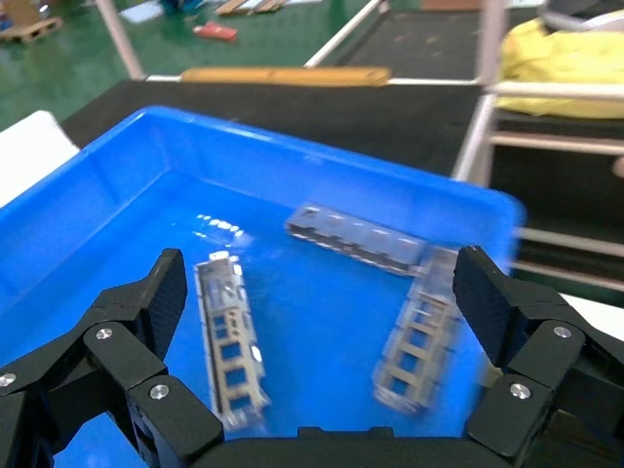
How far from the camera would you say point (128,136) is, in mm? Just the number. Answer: 409
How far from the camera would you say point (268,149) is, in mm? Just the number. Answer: 373
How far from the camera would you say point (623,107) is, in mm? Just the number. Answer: 768
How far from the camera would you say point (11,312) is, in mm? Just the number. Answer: 343
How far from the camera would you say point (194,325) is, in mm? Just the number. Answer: 327
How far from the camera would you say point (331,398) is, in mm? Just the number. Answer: 277
